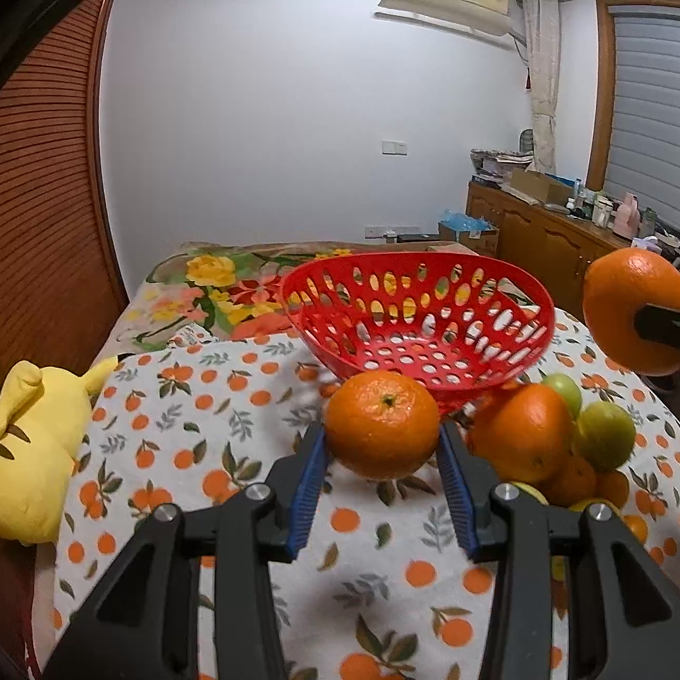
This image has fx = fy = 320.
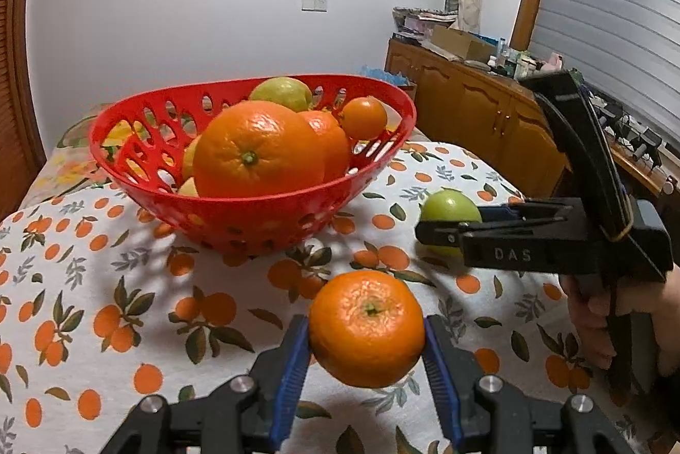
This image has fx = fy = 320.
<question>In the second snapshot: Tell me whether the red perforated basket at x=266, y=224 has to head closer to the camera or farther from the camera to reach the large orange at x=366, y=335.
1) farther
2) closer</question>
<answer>2</answer>
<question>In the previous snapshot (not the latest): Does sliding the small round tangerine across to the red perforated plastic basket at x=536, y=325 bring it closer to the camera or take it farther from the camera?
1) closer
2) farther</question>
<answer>2</answer>
